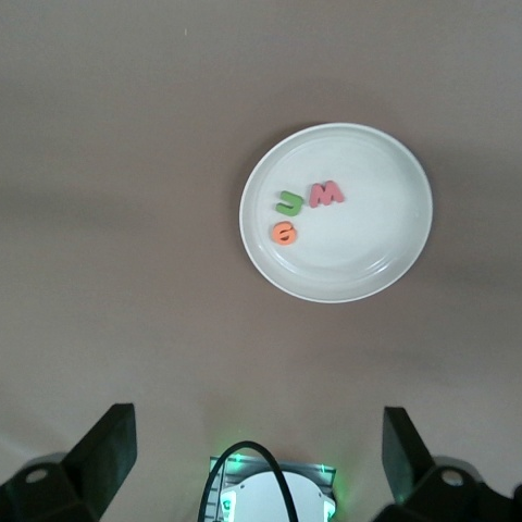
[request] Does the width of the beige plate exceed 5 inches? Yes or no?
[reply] Yes
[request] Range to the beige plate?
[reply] The beige plate sits 17.9 inches from the camera.
